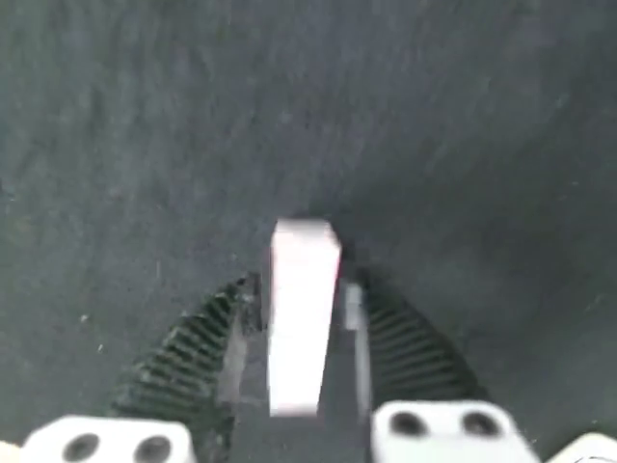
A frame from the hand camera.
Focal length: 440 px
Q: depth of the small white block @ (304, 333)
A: Somewhere near 12.9 centimeters.
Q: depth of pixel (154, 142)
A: Somewhere near 12.3 centimeters.
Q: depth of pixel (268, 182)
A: Somewhere near 12.7 centimeters.
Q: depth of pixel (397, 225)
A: Somewhere near 13.1 centimeters.
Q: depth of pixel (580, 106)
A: Somewhere near 11.3 centimeters.
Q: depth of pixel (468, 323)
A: Somewhere near 14.5 centimeters.
